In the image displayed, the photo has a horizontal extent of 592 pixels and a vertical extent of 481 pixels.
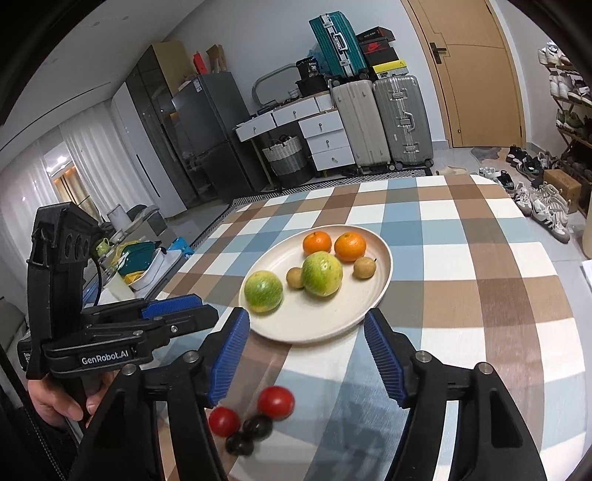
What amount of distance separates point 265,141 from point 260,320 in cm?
221.4

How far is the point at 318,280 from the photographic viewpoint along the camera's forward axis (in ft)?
0.80

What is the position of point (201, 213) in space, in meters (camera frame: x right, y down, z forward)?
(-1.339, -0.545, 2.646)

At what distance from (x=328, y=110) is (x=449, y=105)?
1166 mm

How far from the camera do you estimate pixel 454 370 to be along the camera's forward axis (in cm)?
7.0

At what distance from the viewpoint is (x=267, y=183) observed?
2.34m

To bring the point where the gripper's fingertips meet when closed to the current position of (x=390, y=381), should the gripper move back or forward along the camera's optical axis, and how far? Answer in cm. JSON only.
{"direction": "back", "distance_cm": 5.1}

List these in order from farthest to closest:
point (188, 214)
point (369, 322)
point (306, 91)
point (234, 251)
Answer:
point (188, 214), point (306, 91), point (234, 251), point (369, 322)

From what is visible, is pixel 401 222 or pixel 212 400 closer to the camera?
pixel 212 400

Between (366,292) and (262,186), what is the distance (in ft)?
7.43

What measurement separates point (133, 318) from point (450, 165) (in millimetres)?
1963

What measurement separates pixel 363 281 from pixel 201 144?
2.43 metres

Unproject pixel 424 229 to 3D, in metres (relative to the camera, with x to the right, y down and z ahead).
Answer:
(0.175, -0.039, 0.305)

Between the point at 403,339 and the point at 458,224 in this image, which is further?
the point at 458,224

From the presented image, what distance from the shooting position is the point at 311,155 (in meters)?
1.92

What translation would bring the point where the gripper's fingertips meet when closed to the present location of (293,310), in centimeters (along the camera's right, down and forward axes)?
(-1.7, 2.8, 14.0)

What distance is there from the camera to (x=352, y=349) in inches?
8.10

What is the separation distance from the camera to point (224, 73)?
170.5cm

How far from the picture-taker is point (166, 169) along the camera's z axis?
2.52 meters

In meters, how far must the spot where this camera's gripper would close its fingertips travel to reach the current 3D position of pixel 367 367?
0.10

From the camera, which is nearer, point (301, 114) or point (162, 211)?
point (301, 114)

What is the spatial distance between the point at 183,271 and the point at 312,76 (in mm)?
1734

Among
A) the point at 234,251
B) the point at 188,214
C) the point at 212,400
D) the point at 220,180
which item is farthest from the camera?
the point at 188,214

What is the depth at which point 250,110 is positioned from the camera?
2.10 meters

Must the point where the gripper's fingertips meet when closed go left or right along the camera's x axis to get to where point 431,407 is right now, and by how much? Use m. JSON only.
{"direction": "right", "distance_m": 0.038}

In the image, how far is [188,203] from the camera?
9.332ft

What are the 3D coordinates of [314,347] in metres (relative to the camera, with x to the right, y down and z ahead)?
(0.008, 0.094, 0.221)
